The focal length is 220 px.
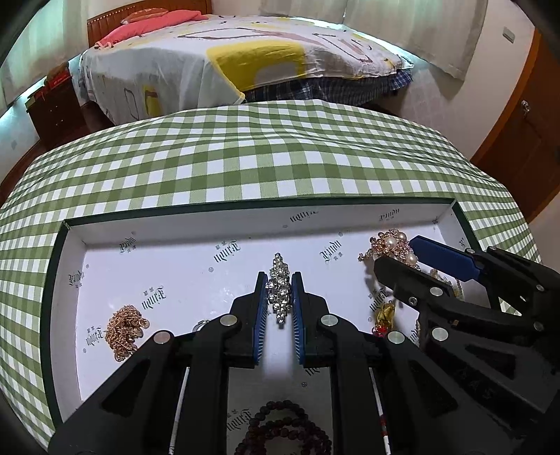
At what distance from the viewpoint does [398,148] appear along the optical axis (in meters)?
0.273

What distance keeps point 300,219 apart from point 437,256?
0.100 m

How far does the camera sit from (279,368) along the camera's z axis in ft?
0.338

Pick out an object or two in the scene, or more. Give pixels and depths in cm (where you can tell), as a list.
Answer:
- dark red bead bracelet (284,431)
- narrow silver rhinestone brooch (279,289): 12.6 cm
- shallow white-lined box (196,226): 12.8 cm
- bed (228,60): 24.1 cm

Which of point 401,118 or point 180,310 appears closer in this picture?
point 180,310

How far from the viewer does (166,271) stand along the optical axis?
0.410 feet

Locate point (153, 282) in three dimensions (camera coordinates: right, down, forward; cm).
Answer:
(-8.3, 3.7, 11.9)

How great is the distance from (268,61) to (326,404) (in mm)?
437

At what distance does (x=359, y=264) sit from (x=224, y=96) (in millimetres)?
286

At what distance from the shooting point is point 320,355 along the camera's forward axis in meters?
0.064

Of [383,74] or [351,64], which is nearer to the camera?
[351,64]

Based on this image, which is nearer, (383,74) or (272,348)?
(272,348)

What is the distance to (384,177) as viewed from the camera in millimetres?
194

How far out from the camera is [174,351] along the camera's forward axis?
2.42 inches

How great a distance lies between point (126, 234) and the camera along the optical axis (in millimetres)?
121

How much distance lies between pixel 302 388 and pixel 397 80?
1.386m

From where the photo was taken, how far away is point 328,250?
0.482ft

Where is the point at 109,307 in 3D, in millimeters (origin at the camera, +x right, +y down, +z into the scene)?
(-115, 55, 103)
